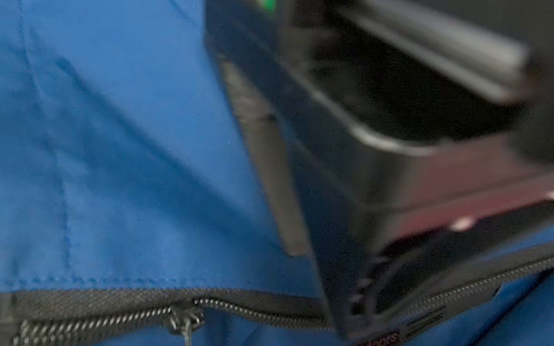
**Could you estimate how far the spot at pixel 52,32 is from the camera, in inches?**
5.0in

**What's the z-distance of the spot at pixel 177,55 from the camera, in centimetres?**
12.9cm

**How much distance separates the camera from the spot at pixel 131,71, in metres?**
0.123m

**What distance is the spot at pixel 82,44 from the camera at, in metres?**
0.125m

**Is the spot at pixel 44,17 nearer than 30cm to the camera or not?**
yes

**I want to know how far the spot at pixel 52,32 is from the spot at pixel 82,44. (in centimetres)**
1.4cm

